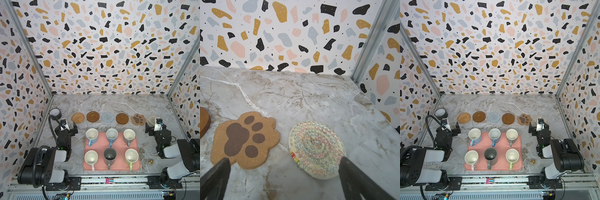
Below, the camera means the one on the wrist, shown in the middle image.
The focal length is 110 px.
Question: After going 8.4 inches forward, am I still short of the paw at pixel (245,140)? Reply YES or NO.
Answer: NO

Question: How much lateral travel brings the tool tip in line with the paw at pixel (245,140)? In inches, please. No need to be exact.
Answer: left 3

